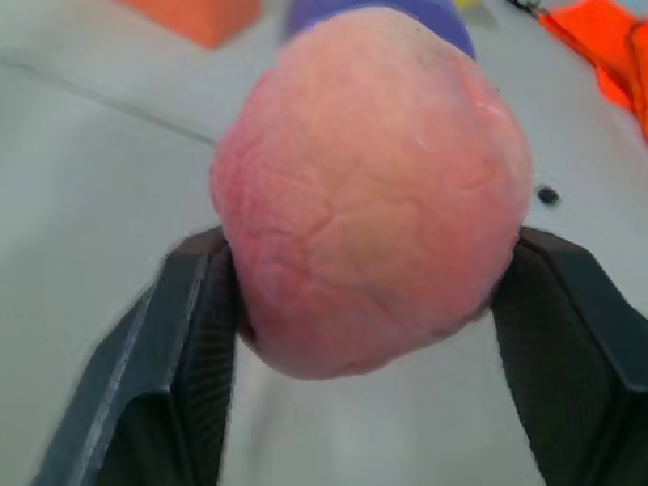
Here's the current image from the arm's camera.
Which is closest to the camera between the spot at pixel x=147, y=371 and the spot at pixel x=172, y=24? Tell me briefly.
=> The spot at pixel x=147, y=371.
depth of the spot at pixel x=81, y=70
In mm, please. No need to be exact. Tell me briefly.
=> I'd say 211 millimetres.
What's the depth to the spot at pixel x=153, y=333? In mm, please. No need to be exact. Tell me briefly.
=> Maybe 64 millimetres.
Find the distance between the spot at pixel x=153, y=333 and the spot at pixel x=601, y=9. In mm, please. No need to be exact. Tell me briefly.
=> Roughly 499 millimetres in a straight line.
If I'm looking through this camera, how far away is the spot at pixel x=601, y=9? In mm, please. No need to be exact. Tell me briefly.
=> Around 435 millimetres.
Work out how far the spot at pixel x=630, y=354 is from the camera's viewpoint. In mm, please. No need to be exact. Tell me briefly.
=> About 63 millimetres from the camera.
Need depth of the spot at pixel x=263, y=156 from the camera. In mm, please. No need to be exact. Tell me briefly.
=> The depth is 73 millimetres.
